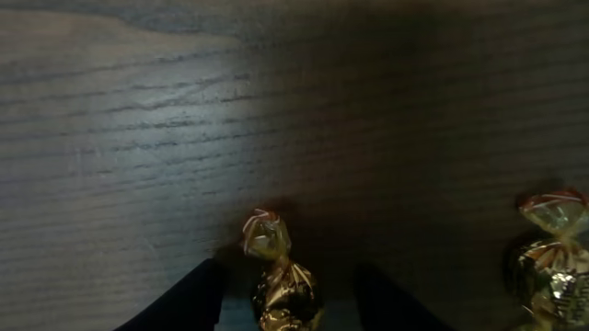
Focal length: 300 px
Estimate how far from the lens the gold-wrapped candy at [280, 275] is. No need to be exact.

That's 8cm.

